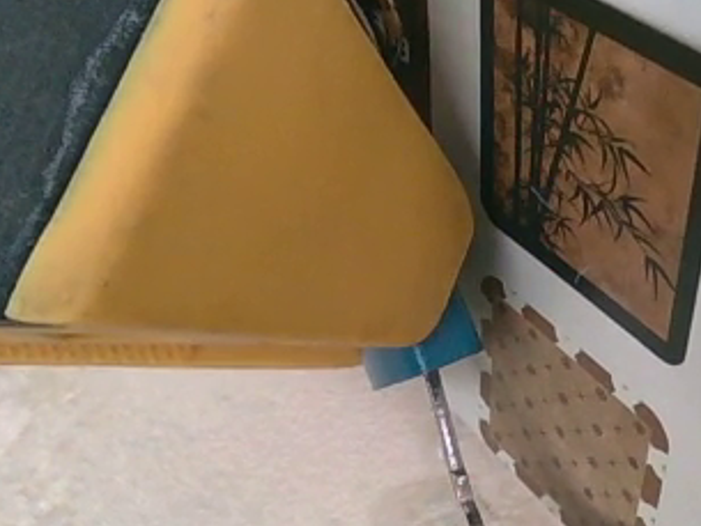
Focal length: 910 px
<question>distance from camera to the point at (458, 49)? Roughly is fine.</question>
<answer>9 centimeters.</answer>
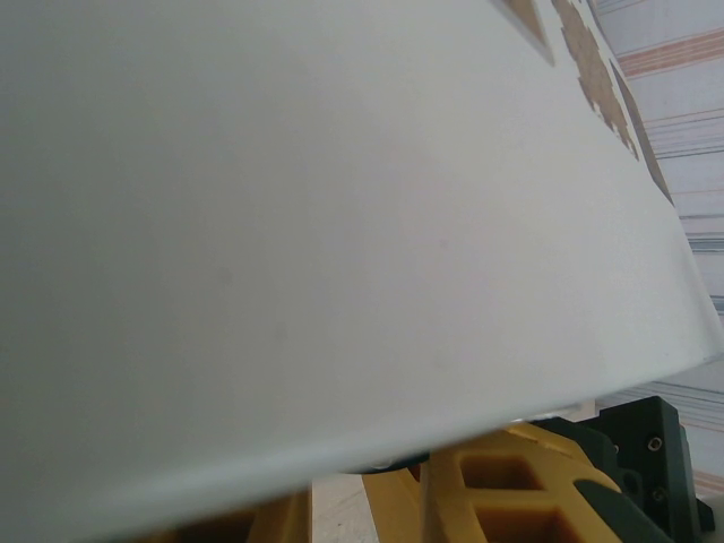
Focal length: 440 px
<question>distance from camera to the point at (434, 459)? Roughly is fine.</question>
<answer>6 centimeters.</answer>
